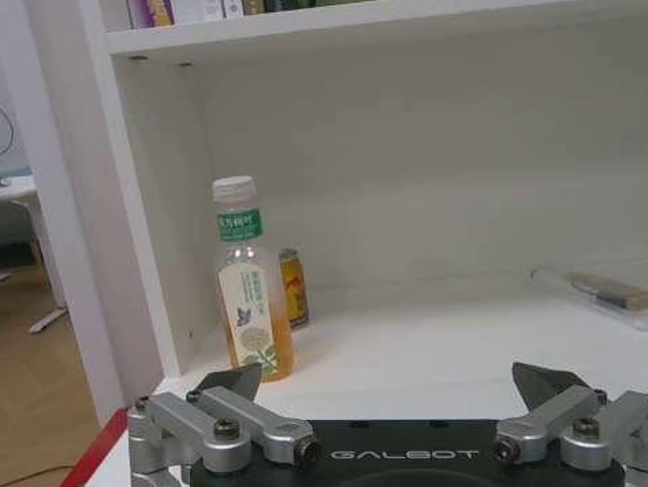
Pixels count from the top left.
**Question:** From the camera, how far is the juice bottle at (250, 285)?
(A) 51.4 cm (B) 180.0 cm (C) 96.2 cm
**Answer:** A

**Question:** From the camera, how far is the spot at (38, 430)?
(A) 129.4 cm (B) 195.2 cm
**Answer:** B

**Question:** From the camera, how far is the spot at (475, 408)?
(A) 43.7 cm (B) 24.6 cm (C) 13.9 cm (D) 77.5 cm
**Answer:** A

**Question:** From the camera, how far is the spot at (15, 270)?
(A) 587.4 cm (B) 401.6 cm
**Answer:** B

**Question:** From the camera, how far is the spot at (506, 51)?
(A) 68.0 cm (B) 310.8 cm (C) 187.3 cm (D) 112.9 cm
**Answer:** A

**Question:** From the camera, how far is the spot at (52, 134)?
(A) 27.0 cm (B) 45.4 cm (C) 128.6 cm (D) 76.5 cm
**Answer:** D

